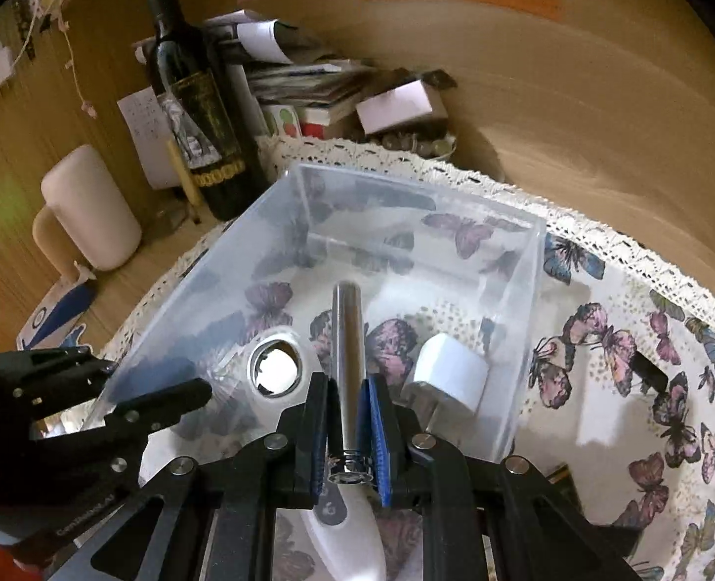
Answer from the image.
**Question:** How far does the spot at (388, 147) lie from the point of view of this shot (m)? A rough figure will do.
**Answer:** 0.26 m

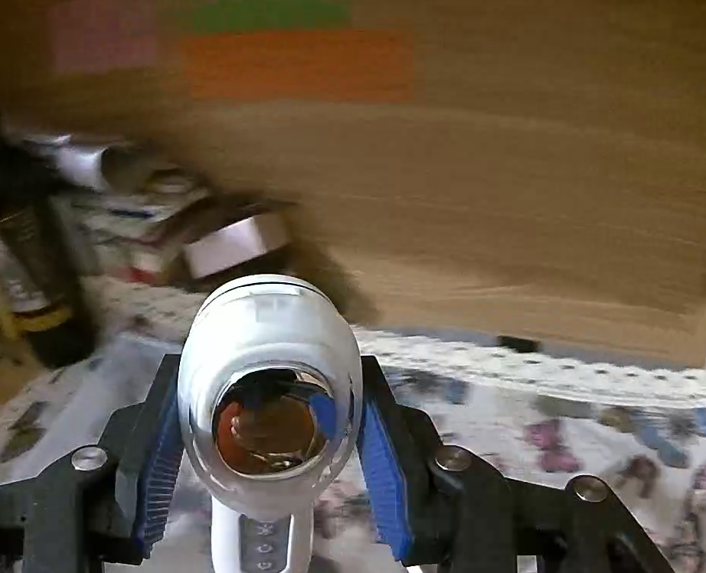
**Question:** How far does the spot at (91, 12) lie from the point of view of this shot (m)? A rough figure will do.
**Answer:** 0.36 m

